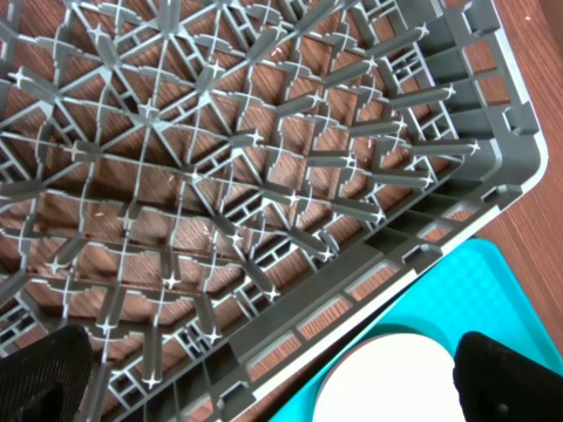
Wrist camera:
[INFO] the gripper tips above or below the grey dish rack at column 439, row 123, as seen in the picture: below
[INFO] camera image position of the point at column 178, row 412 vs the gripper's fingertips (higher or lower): lower
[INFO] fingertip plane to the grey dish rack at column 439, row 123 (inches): 12.8
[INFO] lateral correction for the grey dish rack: right
